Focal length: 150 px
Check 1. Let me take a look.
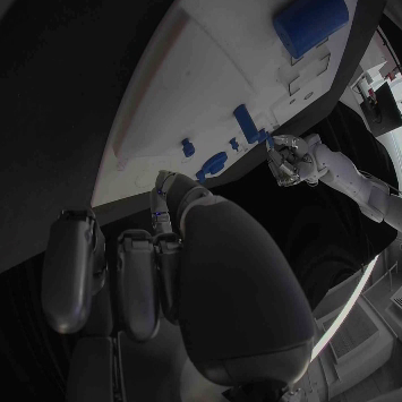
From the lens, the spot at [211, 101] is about 13 centimeters away.
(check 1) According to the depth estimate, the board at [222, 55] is 9 centimeters from the camera.
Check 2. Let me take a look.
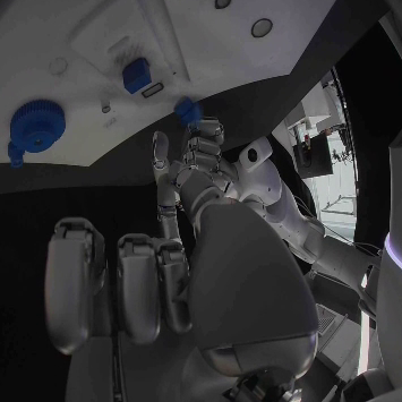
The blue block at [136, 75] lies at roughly 11 centimeters from the camera.
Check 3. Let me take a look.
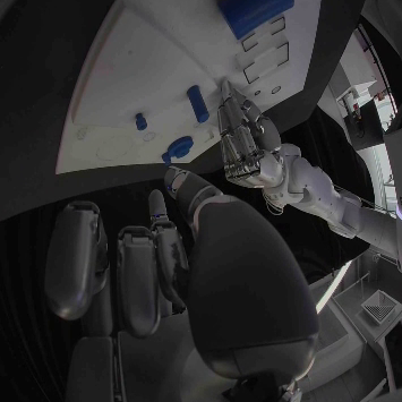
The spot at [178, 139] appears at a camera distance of 32 centimeters.
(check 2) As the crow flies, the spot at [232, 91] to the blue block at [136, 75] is 17 centimeters.
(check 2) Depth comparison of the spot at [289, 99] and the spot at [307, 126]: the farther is the spot at [307, 126].
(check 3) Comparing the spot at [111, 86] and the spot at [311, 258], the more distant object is the spot at [311, 258].
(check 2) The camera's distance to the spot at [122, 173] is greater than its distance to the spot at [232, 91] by 19 centimeters.
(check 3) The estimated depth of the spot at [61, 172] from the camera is 18 centimeters.
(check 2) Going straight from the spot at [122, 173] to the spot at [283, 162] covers 151 centimeters.
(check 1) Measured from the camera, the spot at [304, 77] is 15 centimeters away.
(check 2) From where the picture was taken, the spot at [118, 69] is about 11 centimeters away.
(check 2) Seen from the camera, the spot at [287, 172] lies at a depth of 143 centimeters.
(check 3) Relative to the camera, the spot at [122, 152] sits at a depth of 25 centimeters.
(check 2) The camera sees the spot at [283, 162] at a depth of 144 centimeters.
